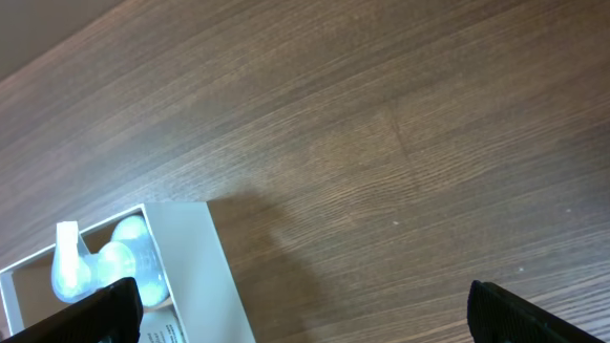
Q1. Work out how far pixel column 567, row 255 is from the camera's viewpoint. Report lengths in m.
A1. 0.301 meters.

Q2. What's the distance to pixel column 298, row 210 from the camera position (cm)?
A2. 37.1 centimeters.

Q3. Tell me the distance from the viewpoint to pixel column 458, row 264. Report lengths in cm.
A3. 32.5 centimeters.

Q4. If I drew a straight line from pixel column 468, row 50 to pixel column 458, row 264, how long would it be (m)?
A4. 0.213 meters.

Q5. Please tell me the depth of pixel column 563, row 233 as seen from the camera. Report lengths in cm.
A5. 30.3 centimeters.

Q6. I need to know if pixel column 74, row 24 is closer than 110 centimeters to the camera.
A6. Yes.

